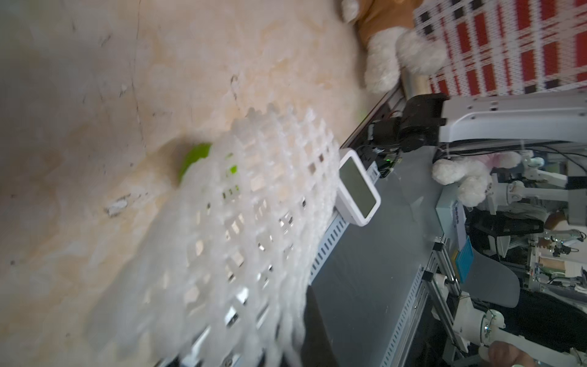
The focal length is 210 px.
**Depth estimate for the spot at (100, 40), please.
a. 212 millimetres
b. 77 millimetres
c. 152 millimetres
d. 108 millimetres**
a

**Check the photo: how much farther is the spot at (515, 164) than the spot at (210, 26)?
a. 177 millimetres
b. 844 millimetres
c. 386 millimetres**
c

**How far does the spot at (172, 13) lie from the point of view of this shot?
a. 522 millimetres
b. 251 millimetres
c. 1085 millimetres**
b

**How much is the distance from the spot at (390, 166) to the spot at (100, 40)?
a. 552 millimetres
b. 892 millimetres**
a

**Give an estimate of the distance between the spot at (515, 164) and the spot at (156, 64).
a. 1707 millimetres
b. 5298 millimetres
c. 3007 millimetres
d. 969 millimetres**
d

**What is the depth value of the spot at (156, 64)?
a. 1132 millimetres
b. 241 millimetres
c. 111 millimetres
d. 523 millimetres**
b

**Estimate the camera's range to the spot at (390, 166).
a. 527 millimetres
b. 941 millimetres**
a

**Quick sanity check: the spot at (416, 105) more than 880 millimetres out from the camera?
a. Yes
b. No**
b

